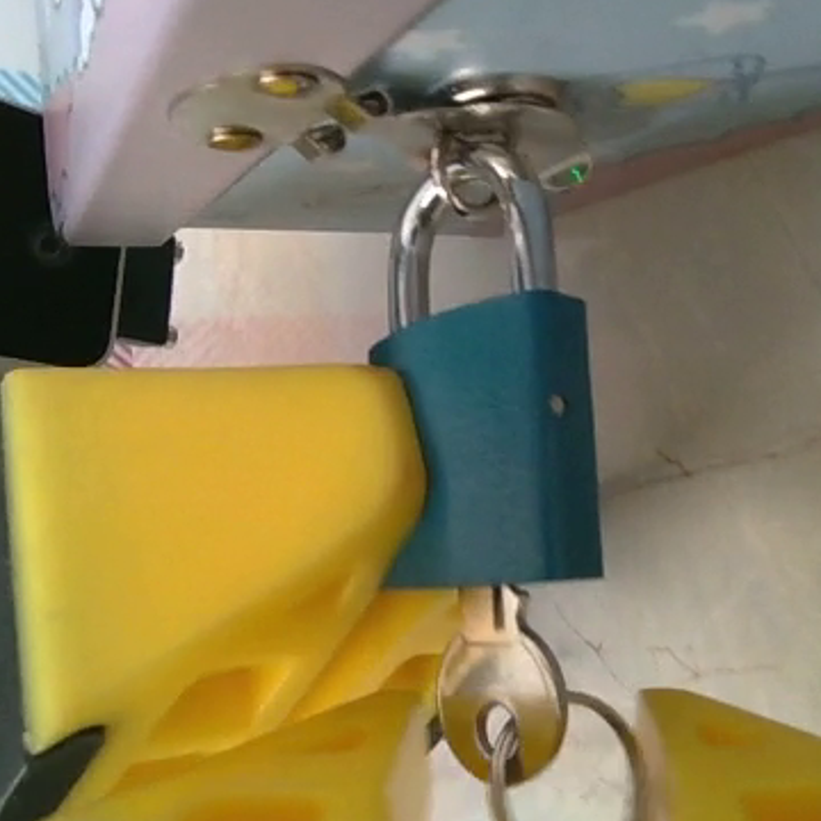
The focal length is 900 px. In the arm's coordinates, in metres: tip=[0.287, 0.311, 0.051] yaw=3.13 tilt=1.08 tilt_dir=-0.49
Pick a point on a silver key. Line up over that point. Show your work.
Silver key: at (498, 689)
Going straight down, the gripper lands at: (796, 666)
Gap right in the picture ≈ 0.006 m, ignoring height (the point only appears left of the landing spot because of the viewpoint)
Gap up in the picture ≈ 0.008 m, ignoring height (the point only appears below the landing spot because of the viewpoint)
Picture right, in the arm's axes = (cos(yaw), sin(yaw)) = (cos(3.13), sin(3.13)) = (-1.000, 0.012)
Picture up, in the arm's axes = (-sin(yaw), cos(yaw)) = (-0.012, -1.000)
Move = gap right · picture right + gap up · picture up = 0.006 · (-1.000, 0.012) + 0.008 · (-0.012, -1.000) = (-0.006, -0.008) m
New position = tip + move = (0.287, 0.311) + (-0.006, -0.008) = (0.281, 0.303) m
Length of the move = √((-0.006)² + (-0.008)²) = 0.010 m
Lined up before the move (within 0.02 m)? 0.010 < 0.02, so yes
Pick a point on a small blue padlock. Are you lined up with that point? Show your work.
Small blue padlock: at (491, 441)
Going straight down, the gripper lands at: (796, 666)
Gap right in the picture ≈ 0.012 m, ignoring height (the point only appears left of the landing spot because of the viewpoint)
Gap up in the picture ≈ 0.032 m
Picture right, in the arm's axes = (cos(yaw), sin(yaw)) = (cos(3.13), sin(3.13)) = (-1.000, 0.012)
Picture up, in the arm's axes = (-sin(yaw), cos(yaw)) = (-0.012, -1.000)
Move = gap right · picture right + gap up · picture up = 0.012 · (-1.000, 0.012) + 0.032 · (-0.012, -1.000) = (-0.012, -0.032) m
New position = tip + move = (0.287, 0.311) + (-0.012, -0.032) = (0.275, 0.279) m
Length of the move = √((-0.012)² + (-0.032)²) = 0.034 m
Lined up (within 0.02 m)? 0.034 ≥ 0.02, so no
